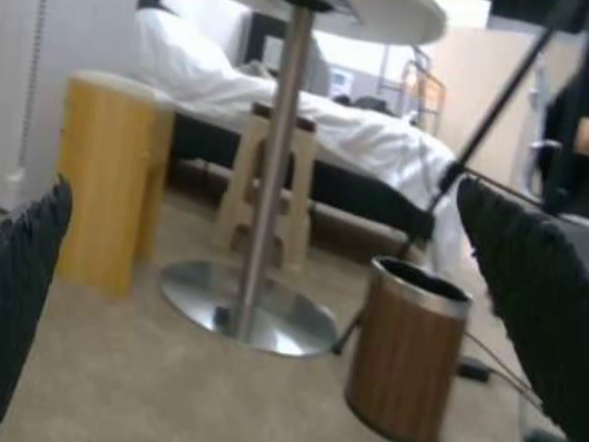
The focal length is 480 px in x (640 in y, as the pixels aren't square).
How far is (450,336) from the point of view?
3.254ft

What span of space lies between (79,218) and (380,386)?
74.7 centimetres

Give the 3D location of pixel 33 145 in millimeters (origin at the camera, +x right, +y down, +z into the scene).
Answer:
(-782, -171, 1329)

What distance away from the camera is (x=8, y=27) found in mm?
1160

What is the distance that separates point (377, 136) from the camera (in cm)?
187.0

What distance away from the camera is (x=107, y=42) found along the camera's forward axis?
157.2cm

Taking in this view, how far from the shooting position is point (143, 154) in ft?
3.73

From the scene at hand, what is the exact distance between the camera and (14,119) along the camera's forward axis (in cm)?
123.8

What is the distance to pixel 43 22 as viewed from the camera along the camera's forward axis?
49.85 inches

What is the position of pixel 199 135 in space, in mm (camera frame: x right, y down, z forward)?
(-422, -284, 2048)

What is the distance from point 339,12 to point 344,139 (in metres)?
0.71

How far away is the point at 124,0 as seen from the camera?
1621 millimetres

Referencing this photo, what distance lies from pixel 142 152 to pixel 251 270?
1.339 feet

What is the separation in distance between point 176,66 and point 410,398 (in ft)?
4.65

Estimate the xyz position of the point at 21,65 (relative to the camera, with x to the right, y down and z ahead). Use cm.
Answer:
(-75.9, -32.6, 122.0)

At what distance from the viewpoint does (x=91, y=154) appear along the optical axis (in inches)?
42.47

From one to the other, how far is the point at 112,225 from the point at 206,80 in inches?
36.72

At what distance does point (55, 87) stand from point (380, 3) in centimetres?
96.8
